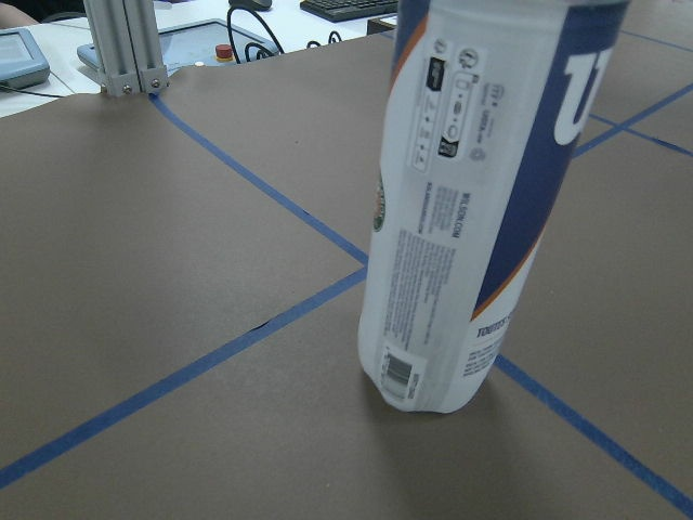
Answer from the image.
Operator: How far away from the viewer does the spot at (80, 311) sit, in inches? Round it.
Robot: roughly 13 inches
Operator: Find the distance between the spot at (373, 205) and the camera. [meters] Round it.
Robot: roughly 0.43 meters
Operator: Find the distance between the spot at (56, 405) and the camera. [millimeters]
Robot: roughly 266 millimeters
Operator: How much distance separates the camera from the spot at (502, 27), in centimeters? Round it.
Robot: roughly 14 centimeters
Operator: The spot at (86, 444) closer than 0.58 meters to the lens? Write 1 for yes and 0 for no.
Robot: 1
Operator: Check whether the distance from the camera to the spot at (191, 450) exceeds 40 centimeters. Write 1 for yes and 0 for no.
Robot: 0
